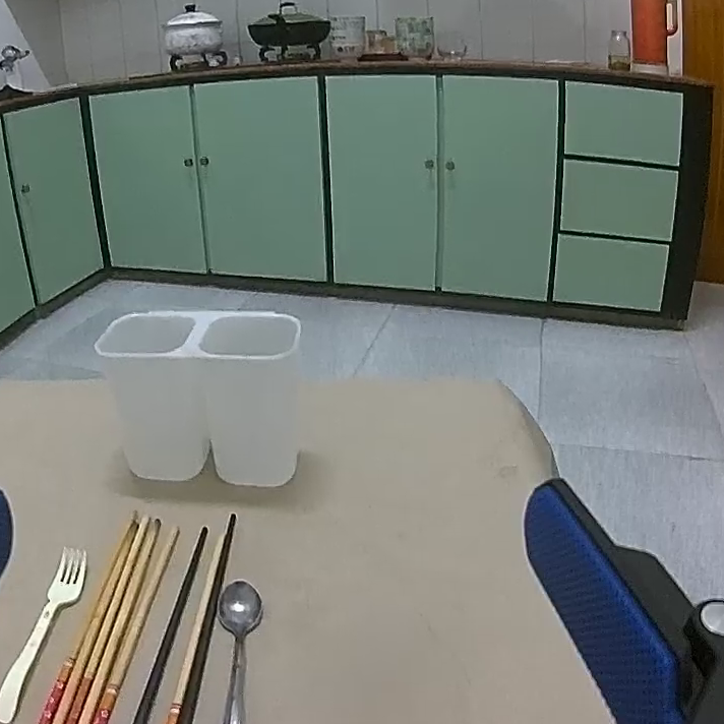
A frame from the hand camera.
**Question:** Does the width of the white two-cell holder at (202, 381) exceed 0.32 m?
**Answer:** Nope.

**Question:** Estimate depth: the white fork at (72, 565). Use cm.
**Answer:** Around 41.3 cm.

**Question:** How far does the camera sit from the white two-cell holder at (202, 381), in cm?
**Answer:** Around 45.2 cm.

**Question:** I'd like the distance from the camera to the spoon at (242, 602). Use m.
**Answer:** Around 0.372 m.

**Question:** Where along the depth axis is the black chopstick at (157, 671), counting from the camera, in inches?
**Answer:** Around 12.8 in.

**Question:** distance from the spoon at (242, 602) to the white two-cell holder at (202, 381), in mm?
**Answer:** Around 161 mm.

